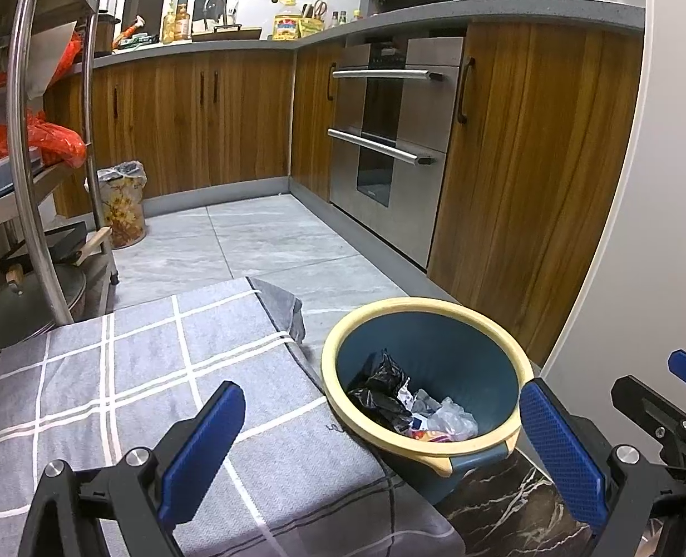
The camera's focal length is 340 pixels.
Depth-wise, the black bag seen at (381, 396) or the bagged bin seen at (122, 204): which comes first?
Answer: the black bag
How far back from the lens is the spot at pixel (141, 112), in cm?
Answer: 117.7 centimetres
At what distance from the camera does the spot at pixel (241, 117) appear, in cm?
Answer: 142.1 centimetres
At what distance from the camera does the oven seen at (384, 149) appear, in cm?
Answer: 86.0 centimetres
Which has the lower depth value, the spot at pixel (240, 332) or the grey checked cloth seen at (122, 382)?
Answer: the grey checked cloth seen at (122, 382)
